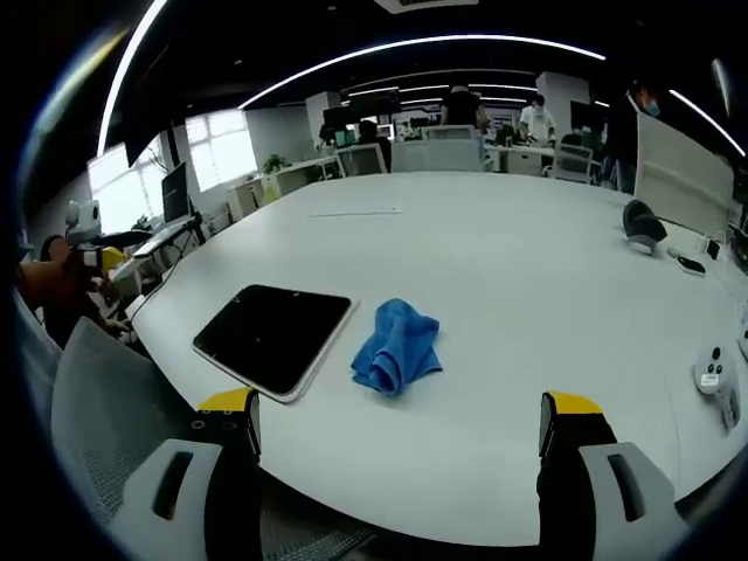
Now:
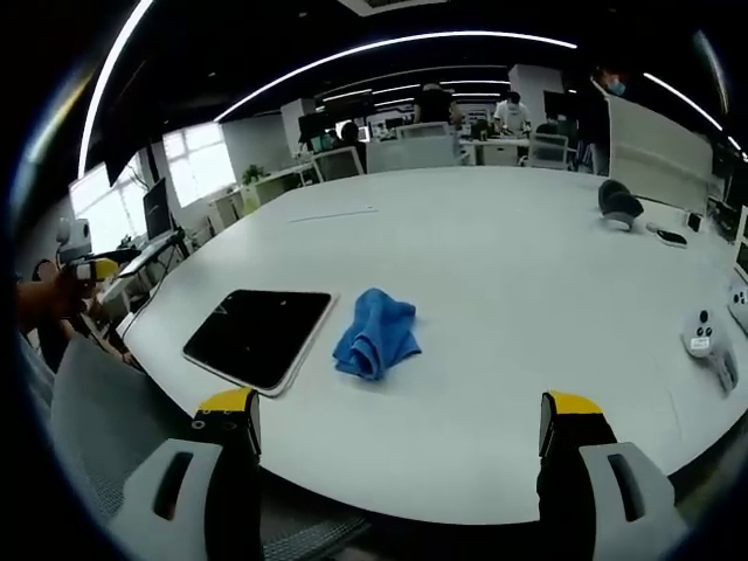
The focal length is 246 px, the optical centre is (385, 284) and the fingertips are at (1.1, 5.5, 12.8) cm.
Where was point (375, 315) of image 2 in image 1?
[399, 330]
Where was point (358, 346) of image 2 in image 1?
[379, 362]
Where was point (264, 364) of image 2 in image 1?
[279, 367]
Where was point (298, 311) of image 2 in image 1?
[316, 314]
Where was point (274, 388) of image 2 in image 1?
[287, 394]
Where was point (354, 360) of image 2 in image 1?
[374, 375]
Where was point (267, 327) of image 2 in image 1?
[282, 328]
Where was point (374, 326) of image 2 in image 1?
[397, 342]
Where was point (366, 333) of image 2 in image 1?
[388, 349]
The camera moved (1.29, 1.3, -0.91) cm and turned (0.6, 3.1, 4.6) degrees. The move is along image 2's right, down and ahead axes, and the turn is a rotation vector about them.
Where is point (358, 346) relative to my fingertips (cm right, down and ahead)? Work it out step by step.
In image 1: (379, 362)
Lens distortion: small
Without the rotation = (379, 362) rotated by (-0.6, -3.1, -4.6) degrees = (372, 366)
Disparity in y = 366 - 346 = 20 px
Pixels from centre = 366 - 284 = 82 px
Depth = (focal length × move down - pixels from centre × move ahead) / disparity = (246 × 1.3 - 82 × (-0.91)) / 20 = (319.8 - (-74.62)) / 20 = 394.42 / 20 = 19.7 cm
Right of the camera ≈ -2.3 cm
Down from the camera ≈ 5.1 cm
From the fingertips = (right, down, depth) - fingertips = (-2.3, 5.1, 19.7) - (1.1, 5.5, 12.8) = (-3.4, -0.4, 6.9) cm
Between the fingers? no
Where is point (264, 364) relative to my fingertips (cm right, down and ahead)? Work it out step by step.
In image 1: (279, 367)
Lens distortion: large, but it mostly cancels out here
Without the rotation = (279, 367) rotated by (-0.6, -3.1, -4.6) degrees = (270, 381)
Disparity in y = 381 - 364 = 17 px
Pixels from centre = 381 - 284 = 97 px
Depth = (focal length × move down - pixels from centre × move ahead) / disparity = (246 × 1.3 - 97 × (-0.91)) / 17 = (319.8 - (-88.27)) / 17 = 408.07 / 17 = 24.0 cm
Right of the camera ≈ -13.5 cm
Down from the camera ≈ 8.8 cm
From the fingertips = (right, down, depth) - fingertips = (-13.5, 8.8, 24.0) - (1.1, 5.5, 12.8) = (-14.6, 3.3, 11.2) cm
Between the fingers? no
